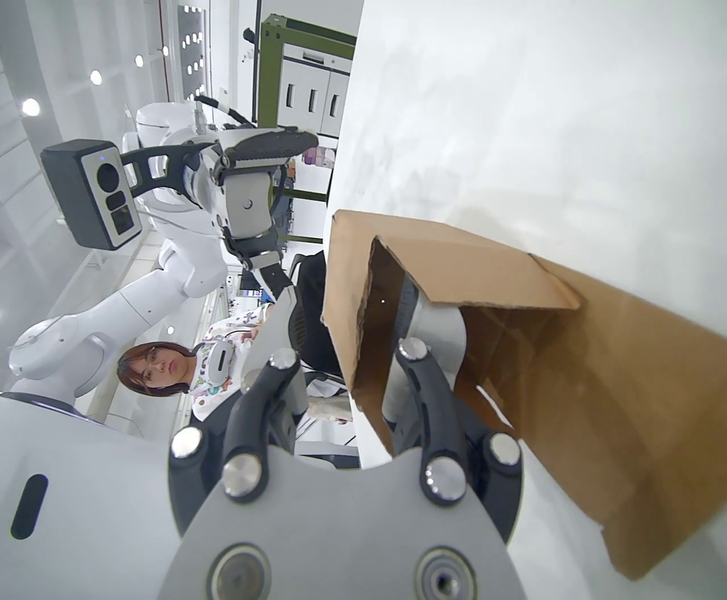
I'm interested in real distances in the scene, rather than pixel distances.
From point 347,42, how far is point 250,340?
36.52 inches

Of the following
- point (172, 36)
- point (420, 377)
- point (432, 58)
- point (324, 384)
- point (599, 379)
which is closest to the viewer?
point (420, 377)

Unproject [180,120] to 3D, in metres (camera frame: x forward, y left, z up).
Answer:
(0.252, 0.173, 0.160)

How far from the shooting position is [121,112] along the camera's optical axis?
14.006ft

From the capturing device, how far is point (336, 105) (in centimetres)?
131.6

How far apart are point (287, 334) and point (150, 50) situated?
23.796ft

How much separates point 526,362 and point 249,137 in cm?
18.4

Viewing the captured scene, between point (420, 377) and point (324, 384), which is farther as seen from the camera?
point (324, 384)

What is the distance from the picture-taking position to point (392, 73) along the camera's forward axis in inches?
10.81

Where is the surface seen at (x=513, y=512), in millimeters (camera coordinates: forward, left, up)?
(54, -34, -50)

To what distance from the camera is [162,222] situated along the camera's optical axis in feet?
1.167

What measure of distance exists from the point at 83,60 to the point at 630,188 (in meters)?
6.087

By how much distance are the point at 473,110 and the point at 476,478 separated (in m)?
0.196

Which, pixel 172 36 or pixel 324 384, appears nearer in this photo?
pixel 324 384

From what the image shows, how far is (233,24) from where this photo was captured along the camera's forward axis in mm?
4221

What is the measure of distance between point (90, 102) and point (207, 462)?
6.096 metres

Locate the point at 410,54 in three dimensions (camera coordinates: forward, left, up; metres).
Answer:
(0.238, -0.048, 0.212)

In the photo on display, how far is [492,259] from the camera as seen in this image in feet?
0.363

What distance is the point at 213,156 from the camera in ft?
0.645

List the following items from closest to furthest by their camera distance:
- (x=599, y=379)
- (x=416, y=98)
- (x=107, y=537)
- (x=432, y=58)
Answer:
(x=599, y=379), (x=432, y=58), (x=416, y=98), (x=107, y=537)

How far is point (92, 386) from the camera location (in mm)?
447

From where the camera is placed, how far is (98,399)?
343.4 centimetres

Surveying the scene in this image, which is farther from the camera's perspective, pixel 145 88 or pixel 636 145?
pixel 145 88
